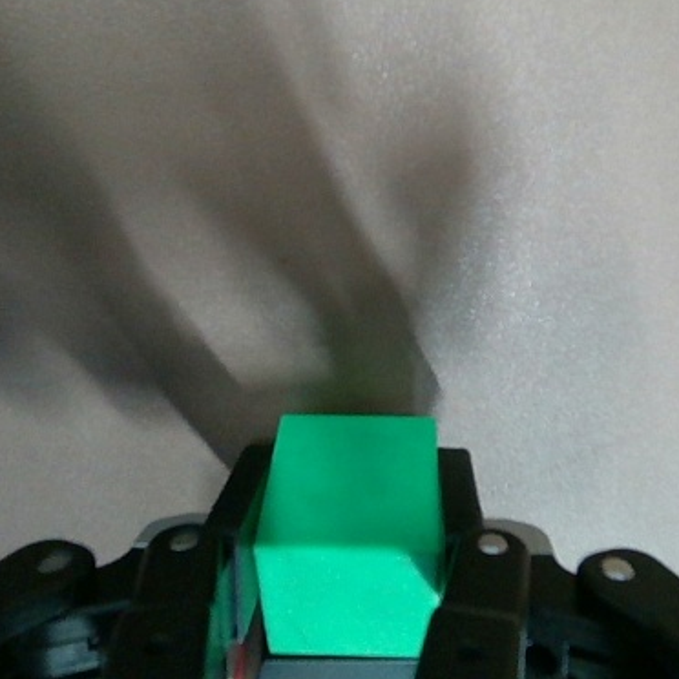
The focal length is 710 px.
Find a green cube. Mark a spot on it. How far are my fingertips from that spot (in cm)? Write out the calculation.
Where the fingertips would meet: pixel (355, 518), depth ≈ 16.4 cm
Green cube: pixel (349, 557), depth ≈ 12.3 cm
Ahead = object depth − fingertip depth = 12.3 − 16.4 = -4.1 cm
Right of the fingertips ≈ 0.2 cm
Down from the fingertips ≈ -0.9 cm
Distance = √(ahead² + right² + down²) = √((-4.1)² + 0.2² + (-0.9)²) = 4.2 cm
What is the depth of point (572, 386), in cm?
15.7
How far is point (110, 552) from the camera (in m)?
0.164
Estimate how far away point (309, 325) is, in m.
0.141
